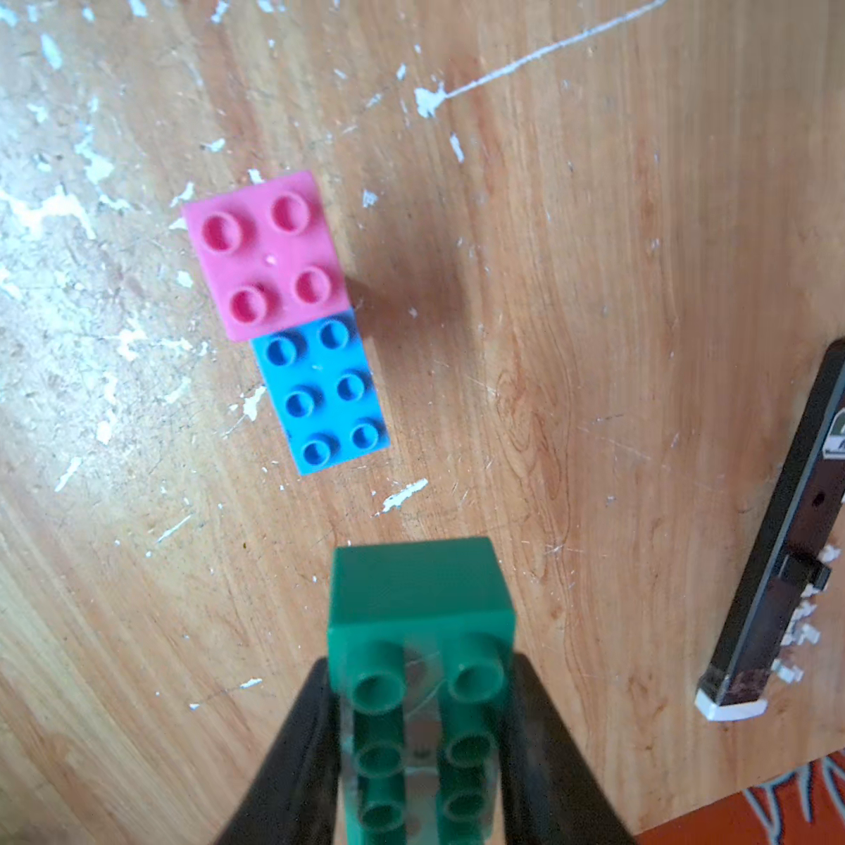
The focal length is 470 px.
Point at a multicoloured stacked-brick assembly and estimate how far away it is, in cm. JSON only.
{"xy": [260, 230], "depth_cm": 11.2}
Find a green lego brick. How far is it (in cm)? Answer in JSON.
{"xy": [419, 617], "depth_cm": 7.0}
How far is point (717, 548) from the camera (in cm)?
31.6
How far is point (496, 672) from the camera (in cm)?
7.2
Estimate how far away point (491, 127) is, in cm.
20.4
